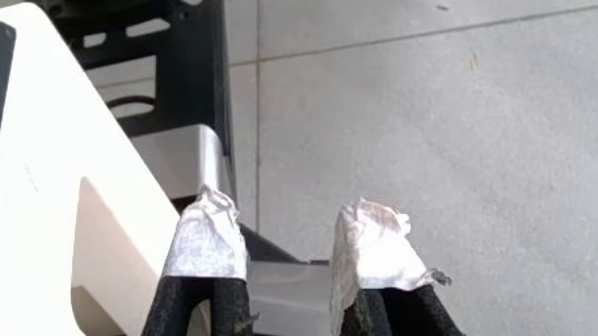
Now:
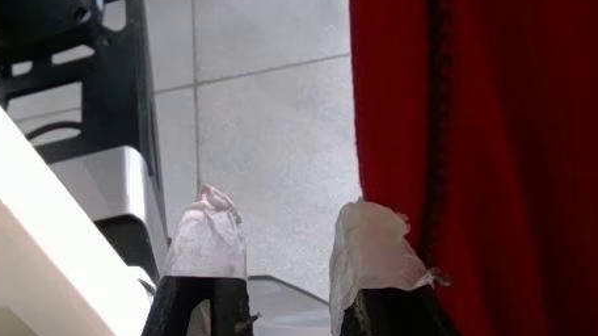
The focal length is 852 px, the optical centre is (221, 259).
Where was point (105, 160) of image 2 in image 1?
[179, 138]
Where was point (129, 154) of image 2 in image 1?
[204, 132]
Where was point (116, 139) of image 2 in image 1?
[191, 117]
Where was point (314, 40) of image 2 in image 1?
[381, 19]
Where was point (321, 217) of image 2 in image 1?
[383, 202]
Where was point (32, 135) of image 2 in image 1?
[112, 111]
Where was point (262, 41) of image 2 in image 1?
[328, 19]
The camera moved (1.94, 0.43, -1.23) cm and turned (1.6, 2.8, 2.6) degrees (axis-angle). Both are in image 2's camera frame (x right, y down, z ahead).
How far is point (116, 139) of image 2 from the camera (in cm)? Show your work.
In image 1: (191, 117)
Lens distortion: small
With the camera's turn undone = (191, 117) rotated by (-1.6, -2.8, -2.6) degrees = (144, 143)
Shift in x = 144 − 116 = 28 px
Pixels from centre = 144 − 221 = -77 px
Depth = (focal length × move right − pixels from centre × move ahead) ÷ shift = (852 × 1.94 − (-77) × (-1.23)) ÷ 28 = (1652.88 − 94.71) ÷ 28 = 1558.17 ÷ 28 = 55.6 cm
